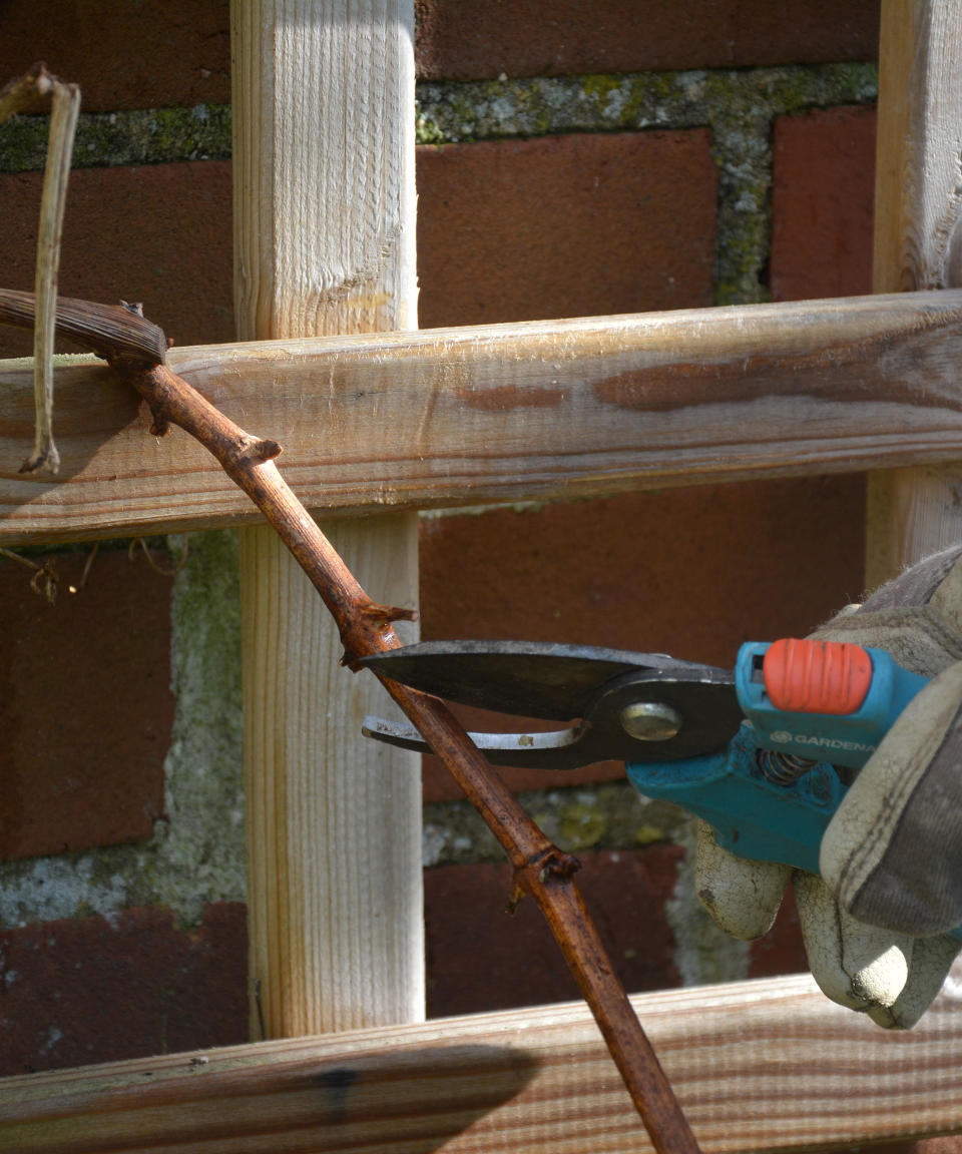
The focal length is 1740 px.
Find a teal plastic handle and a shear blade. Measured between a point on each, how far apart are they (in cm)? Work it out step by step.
Teal plastic handle: pixel (749, 801), depth: about 37.8 cm
Shear blade: pixel (516, 673), depth: about 36.3 cm
Difference in the image plane: about 5.8 cm
Depth difference = 37.8 - 36.3 = 1.5 cm
Total distance = sqrt(difference in the image plane^2 + depth difference^2) = sqrt(5.8^2 + 1.5^2) = 6.0 cm
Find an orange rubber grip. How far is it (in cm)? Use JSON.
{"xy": [817, 676], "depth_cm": 33.8}
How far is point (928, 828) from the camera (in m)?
0.330
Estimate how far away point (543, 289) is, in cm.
54.1
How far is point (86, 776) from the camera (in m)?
0.539
